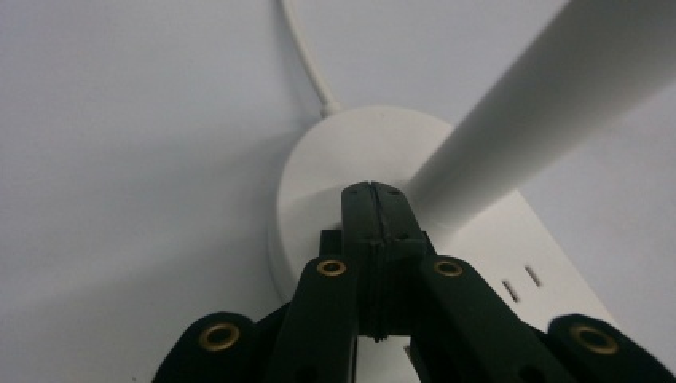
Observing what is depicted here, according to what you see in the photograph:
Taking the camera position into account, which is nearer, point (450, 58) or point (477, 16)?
point (450, 58)

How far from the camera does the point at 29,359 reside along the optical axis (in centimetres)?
9.9

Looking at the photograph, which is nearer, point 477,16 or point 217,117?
point 217,117

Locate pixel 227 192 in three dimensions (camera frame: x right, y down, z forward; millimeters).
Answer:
(-44, 1, 139)

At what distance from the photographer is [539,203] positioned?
18.2 cm

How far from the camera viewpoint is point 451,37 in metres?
0.23

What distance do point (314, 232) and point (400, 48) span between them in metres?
0.15

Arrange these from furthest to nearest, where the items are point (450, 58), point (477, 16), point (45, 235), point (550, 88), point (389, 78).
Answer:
point (477, 16) > point (450, 58) > point (389, 78) > point (45, 235) > point (550, 88)

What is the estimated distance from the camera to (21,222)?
4.51 inches

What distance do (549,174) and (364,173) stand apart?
132 mm

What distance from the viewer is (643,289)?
17.3 centimetres

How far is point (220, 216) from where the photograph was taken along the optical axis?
0.13 meters

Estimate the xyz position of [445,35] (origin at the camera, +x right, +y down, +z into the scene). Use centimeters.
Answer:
(7.4, -10.5, 23.2)

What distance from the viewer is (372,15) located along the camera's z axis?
0.22 meters

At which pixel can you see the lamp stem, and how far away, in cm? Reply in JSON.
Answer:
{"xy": [550, 102], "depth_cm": 6.4}

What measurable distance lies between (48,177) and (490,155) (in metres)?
0.15

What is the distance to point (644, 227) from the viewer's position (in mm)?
196

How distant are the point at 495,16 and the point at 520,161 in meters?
0.24
